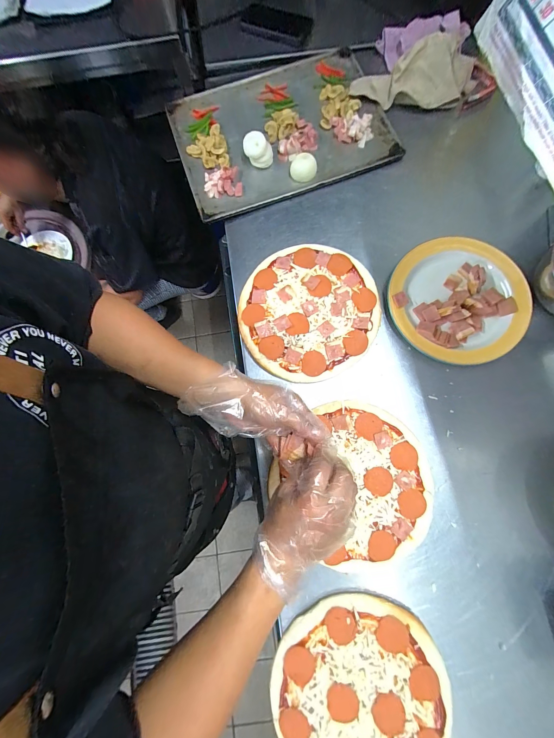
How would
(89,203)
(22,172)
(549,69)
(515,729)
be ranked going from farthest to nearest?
(89,203) → (22,172) → (515,729) → (549,69)

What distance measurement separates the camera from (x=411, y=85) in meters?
0.657

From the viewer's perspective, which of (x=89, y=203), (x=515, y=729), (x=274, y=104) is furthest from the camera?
(x=89, y=203)

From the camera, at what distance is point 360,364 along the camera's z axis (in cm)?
51.4

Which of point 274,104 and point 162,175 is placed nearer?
point 274,104

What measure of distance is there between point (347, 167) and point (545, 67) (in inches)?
17.32

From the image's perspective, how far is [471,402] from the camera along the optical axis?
50.1 cm

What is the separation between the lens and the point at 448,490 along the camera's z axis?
47.3 centimetres

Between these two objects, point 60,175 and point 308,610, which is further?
point 60,175

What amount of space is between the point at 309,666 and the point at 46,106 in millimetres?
1329

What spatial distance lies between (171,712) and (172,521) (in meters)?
0.149

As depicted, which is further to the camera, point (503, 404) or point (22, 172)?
point (22, 172)

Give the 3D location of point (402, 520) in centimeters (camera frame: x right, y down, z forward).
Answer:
(20.1, 24.2, 45.0)

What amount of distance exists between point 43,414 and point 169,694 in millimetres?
277

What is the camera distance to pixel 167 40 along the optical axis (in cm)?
80.6

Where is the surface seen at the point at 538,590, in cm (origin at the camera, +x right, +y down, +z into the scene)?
(41.2, 34.8, 44.3)

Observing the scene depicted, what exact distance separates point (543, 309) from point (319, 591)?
667 millimetres

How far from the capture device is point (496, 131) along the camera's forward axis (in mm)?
648

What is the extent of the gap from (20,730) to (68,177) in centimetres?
107.6

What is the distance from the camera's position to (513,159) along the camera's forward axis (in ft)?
2.125

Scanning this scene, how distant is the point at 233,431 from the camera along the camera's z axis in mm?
368

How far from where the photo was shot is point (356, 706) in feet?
1.312

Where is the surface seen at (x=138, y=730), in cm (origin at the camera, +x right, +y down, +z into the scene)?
(-12.1, 31.4, 24.4)
